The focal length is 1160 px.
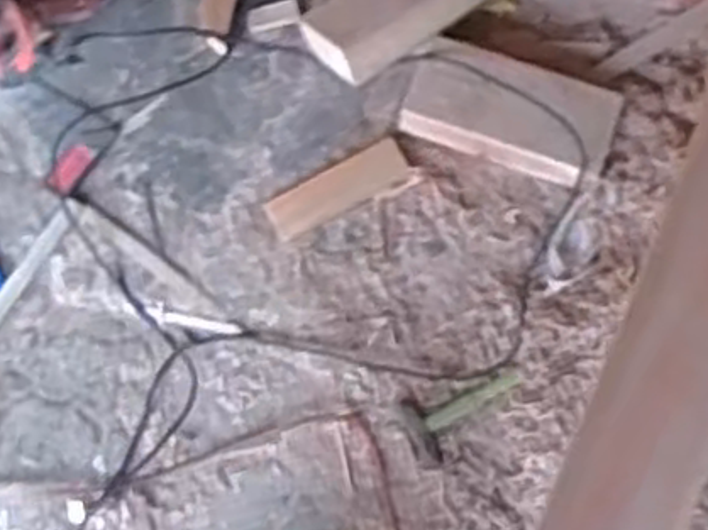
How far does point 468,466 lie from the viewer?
1.39 m

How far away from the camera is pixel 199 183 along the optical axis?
1512 millimetres

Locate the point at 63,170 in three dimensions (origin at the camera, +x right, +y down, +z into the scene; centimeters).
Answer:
(-37.8, -12.3, 151.2)

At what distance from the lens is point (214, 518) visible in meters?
1.39

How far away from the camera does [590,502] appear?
691 mm

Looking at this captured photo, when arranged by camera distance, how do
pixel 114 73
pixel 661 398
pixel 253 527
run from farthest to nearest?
pixel 114 73 > pixel 253 527 > pixel 661 398

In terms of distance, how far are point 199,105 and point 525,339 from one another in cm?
52.5

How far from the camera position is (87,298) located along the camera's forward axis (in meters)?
1.47

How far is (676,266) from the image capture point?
0.73 metres

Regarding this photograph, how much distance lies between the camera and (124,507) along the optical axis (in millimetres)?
1390

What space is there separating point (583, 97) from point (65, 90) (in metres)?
0.68

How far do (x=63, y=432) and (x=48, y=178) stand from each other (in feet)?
1.09

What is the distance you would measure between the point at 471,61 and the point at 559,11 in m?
0.17

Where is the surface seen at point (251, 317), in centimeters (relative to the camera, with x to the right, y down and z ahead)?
(-12.9, 6.6, 145.9)

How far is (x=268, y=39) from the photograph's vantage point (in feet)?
5.14

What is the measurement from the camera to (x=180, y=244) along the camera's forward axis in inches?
58.53

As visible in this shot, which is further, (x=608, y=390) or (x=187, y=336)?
(x=187, y=336)

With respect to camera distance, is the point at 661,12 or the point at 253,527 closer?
the point at 253,527

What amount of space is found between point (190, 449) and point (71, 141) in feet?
1.43

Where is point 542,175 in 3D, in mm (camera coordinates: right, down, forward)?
(245, -116, 1511)

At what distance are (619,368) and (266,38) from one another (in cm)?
96.7

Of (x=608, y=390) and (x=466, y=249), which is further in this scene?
(x=466, y=249)

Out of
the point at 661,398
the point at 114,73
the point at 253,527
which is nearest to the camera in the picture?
the point at 661,398
